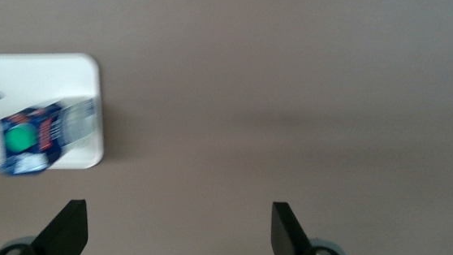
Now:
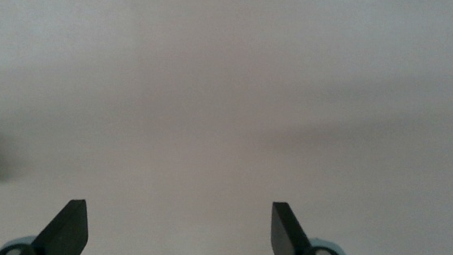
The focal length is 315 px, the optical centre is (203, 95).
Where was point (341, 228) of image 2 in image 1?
[443, 235]
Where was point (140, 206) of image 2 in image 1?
[253, 196]
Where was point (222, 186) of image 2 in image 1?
[336, 183]
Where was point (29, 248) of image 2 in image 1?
on the gripper
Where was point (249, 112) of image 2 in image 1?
[373, 114]
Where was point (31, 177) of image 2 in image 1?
[150, 158]
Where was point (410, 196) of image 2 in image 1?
out of view
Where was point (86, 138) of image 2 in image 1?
[212, 124]
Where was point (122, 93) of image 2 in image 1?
[256, 84]
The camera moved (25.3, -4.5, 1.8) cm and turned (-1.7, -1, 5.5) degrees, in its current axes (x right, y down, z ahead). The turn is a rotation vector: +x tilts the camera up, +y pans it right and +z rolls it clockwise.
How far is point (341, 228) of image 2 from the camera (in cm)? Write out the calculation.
Same point in image 1: (443, 235)
Lens distortion: small
Corrected for the turn = (443, 235) rotated by (1.7, 1, -5.5) degrees = (461, 202)
Shift in x = 461 - 341 = 120 px
Pixels from centre = 461 - 203 = 258 px
Depth = (focal length · move right - pixels from centre · move ahead) / shift = (315 · 25.3 - 258 · 1.8) / 120 = (7969.5 - 464.4) / 120 = 7505.1 / 120 = 62.5 cm
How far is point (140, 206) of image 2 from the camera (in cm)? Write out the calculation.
Same point in image 1: (253, 196)
Lens distortion: small
Corrected for the turn = (253, 196) rotated by (1.7, 1, -5.5) degrees = (267, 181)
Shift in x = 267 - 140 = 127 px
Pixels from centre = 267 - 203 = 64 px
Depth = (focal length · move right - pixels from centre · move ahead) / shift = (315 · 25.3 - 64 · 1.8) / 127 = (7969.5 - 115.2) / 127 = 7854.3 / 127 = 61.8 cm
